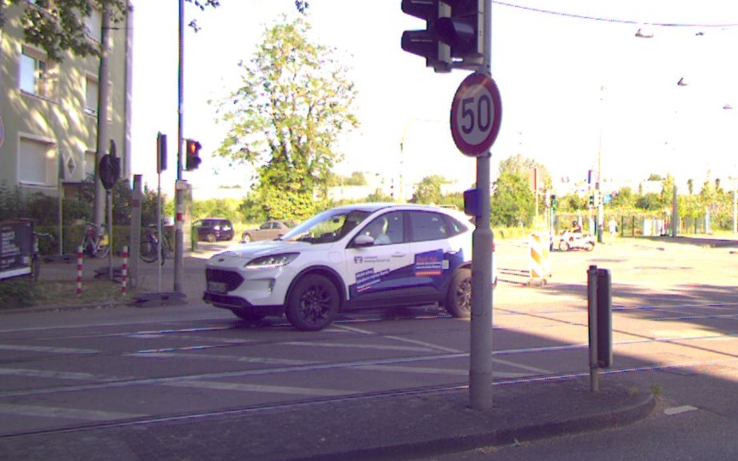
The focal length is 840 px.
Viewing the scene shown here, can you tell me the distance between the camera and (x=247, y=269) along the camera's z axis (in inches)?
454

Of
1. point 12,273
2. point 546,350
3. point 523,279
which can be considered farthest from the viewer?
point 523,279

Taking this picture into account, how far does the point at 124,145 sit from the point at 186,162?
23730 millimetres

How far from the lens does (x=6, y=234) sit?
14.4m

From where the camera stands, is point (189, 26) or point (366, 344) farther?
point (189, 26)

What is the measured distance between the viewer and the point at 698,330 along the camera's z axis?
10.5 m

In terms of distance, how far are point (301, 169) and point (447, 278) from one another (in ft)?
160

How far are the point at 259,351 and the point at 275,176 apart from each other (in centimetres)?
5265

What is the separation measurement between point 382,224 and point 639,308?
444 cm

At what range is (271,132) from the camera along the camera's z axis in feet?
189

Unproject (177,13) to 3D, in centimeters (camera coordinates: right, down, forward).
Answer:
(-373, -413, 1688)

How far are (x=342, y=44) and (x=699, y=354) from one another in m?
55.0

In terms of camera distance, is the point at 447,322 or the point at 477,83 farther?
the point at 447,322

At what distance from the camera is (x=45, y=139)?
3125cm

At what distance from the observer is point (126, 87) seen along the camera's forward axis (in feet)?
129

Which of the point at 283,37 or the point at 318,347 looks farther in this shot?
the point at 283,37

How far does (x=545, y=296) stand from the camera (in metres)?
14.8

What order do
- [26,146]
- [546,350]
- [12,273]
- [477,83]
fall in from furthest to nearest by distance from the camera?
[26,146] > [12,273] > [546,350] > [477,83]

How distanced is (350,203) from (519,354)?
4964 mm

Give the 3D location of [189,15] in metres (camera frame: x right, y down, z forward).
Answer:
(-3.93, -4.55, 18.82)

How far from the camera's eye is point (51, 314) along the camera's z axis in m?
12.1

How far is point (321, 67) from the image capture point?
201 ft

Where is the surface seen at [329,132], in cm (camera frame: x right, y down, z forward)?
(-277, -681, 6118)
